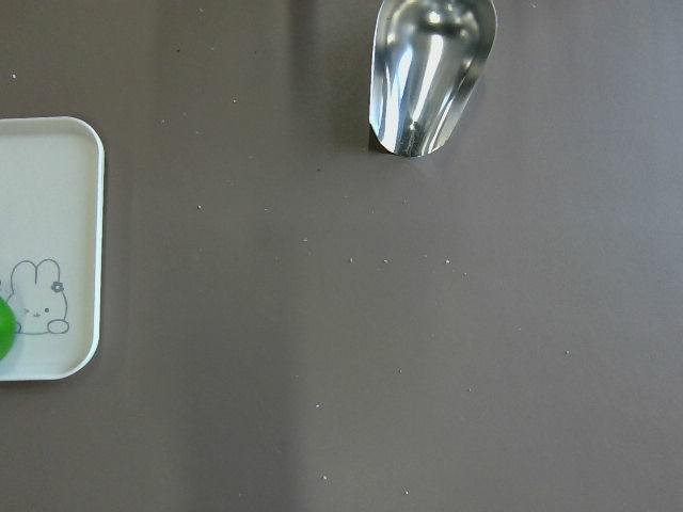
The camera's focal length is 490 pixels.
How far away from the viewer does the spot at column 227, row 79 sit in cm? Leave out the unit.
44.0

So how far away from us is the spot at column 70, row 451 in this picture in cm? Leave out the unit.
40.0

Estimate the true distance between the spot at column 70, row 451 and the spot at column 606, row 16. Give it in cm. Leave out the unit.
59.3

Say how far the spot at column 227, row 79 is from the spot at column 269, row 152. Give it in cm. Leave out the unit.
7.7

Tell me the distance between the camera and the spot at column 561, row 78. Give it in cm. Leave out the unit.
43.5

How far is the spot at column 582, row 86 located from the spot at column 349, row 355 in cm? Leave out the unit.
31.0

